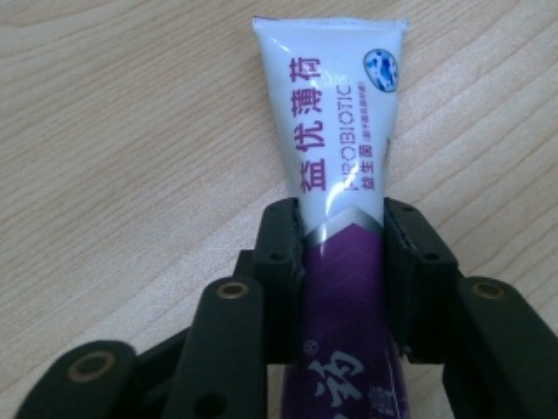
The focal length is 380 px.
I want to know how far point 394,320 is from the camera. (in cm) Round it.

8 cm

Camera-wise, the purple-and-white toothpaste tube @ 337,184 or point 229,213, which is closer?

The purple-and-white toothpaste tube @ 337,184

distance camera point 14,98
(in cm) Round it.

13 cm

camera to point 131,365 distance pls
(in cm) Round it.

6 cm

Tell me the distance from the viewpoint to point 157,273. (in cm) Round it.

12 cm

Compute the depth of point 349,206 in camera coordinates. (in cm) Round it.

9 cm

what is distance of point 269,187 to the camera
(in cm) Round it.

12 cm

